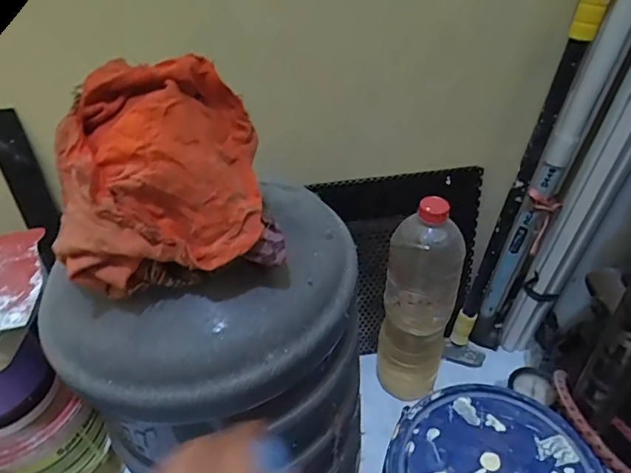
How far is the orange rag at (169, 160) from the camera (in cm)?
30.1
